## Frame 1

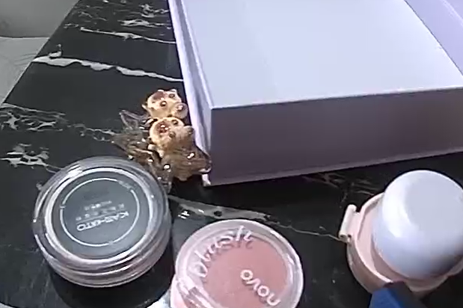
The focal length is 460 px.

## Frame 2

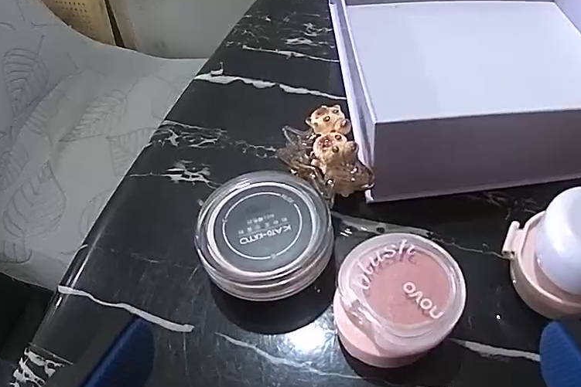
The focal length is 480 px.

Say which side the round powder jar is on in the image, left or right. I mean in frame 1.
Left.

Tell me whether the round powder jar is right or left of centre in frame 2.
Right.

